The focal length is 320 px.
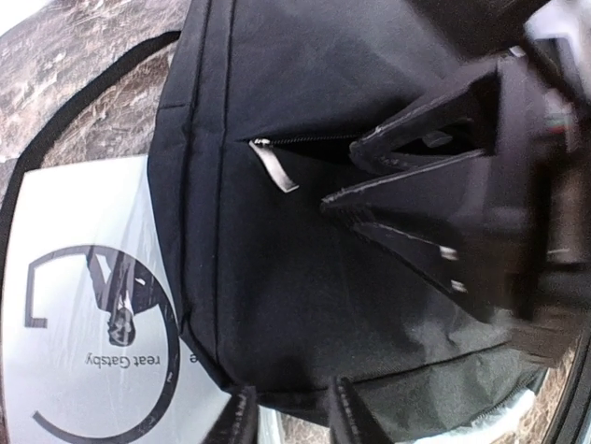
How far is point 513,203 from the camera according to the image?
6.3cm

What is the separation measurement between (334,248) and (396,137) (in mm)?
54

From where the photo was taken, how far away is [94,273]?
14.0 centimetres

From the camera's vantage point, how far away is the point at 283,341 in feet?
0.37

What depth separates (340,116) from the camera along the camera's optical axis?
0.14 metres

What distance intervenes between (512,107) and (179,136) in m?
0.13

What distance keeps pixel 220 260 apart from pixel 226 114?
0.07 metres

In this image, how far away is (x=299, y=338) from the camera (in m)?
0.12

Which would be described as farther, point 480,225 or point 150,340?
point 150,340

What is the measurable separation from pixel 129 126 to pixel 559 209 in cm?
24.2

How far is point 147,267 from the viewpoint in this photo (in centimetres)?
14.6

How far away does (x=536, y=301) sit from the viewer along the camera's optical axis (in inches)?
2.23

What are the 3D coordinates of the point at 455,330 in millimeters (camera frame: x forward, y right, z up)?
(139, 79, -53)

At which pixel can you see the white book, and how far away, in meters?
(80,306), 0.132 meters

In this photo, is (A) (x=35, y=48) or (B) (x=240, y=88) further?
(A) (x=35, y=48)

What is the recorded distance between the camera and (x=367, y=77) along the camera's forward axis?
0.473 feet

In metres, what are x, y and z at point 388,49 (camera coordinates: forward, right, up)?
(0.156, 0.053, 0.096)

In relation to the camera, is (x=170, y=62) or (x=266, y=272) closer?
(x=266, y=272)
